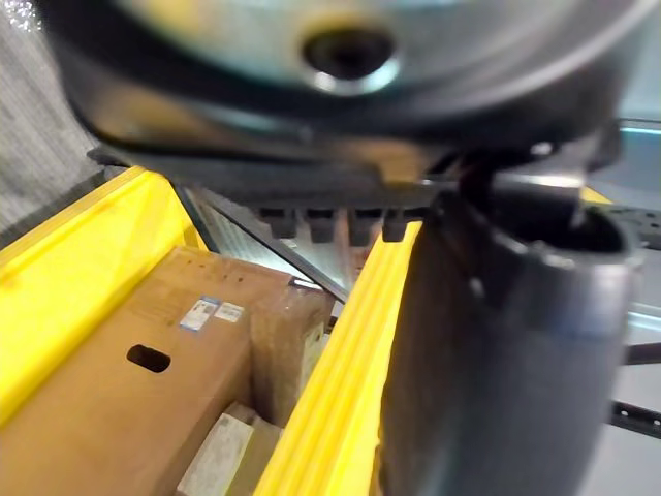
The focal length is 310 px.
**Which would the camera see as farther away: the point at (414, 340) or the point at (278, 280)?**
The point at (278, 280) is the more distant one.

**Which would the camera see as farther away: the point at (285, 455) or the point at (254, 165)?**
The point at (285, 455) is the more distant one.

**Which would the camera see as farther away: the point at (161, 471) or the point at (314, 149)?**
The point at (161, 471) is the more distant one.

**What is the distance between the camera and the point at (22, 175)?**
I'd say 62.4 centimeters.

**I'm wondering how far the point at (414, 340) is from the point at (285, 455).**
Roughly 18.9 centimeters in a straight line.

